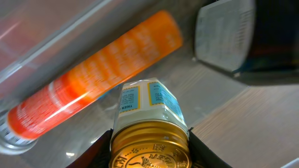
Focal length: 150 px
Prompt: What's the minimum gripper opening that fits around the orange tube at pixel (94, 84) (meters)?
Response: 0.024

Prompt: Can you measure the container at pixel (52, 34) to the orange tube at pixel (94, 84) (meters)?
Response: 0.057

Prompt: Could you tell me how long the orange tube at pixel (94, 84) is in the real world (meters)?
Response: 0.129

